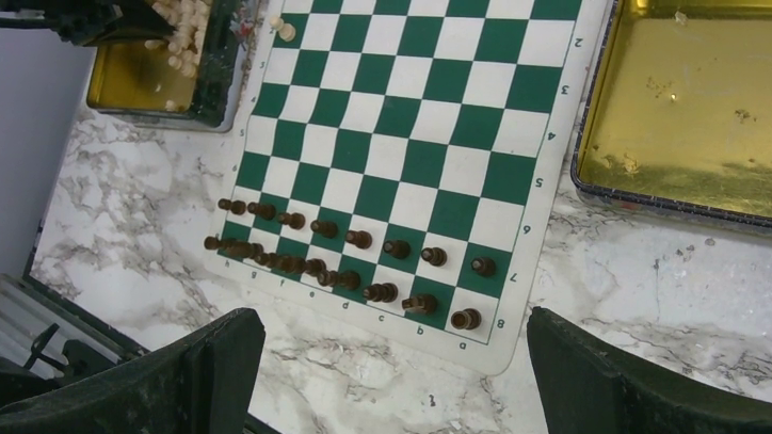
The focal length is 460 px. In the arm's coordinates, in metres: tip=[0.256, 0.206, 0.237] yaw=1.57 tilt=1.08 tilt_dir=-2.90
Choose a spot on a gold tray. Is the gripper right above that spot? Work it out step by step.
Gold tray: at (721, 123)
Going straight down, the gripper lands at: (522, 324)
Gap right in the image ≈ 0.139 m
Gap up in the image ≈ 0.130 m
Image right, in the arm's axes = (cos(yaw), sin(yaw)) = (cos(1.57), sin(1.57)) = (0.001, 1.000)
Image up, in the arm's axes = (-sin(yaw), cos(yaw)) = (-1.000, 0.001)
Move = gap right × image right + gap up × image up = 0.139 × (0.001, 1.000) + 0.130 × (-1.000, 0.001) = (-0.130, 0.139) m
New position = tip + move = (0.256, 0.206) + (-0.130, 0.139) = (0.126, 0.345) m
Distance to move = √((-0.130)² + 0.139²) = 0.190 m
Lined up (within 0.02 m)? 0.190 ≥ 0.02, so no
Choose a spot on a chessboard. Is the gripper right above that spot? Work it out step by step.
Chessboard: at (379, 221)
Going straight down, the gripper lands at: (522, 324)
Gap right in the image ≈ -0.119 m
Gap up in the image ≈ 0.091 m
Image right, in the arm's axes = (cos(yaw), sin(yaw)) = (cos(1.57), sin(1.57)) = (0.001, 1.000)
Image up, in the arm's axes = (-sin(yaw), cos(yaw)) = (-1.000, 0.001)
Move = gap right × image right + gap up × image up = -0.119 × (0.001, 1.000) + 0.091 × (-1.000, 0.001) = (-0.091, -0.119) m
New position = tip + move = (0.256, 0.206) + (-0.091, -0.119) = (0.165, 0.087) m
Distance to move = √((-0.091)² + (-0.119)²) = 0.150 m
Lined up (within 0.02 m)? 0.150 ≥ 0.02, so no
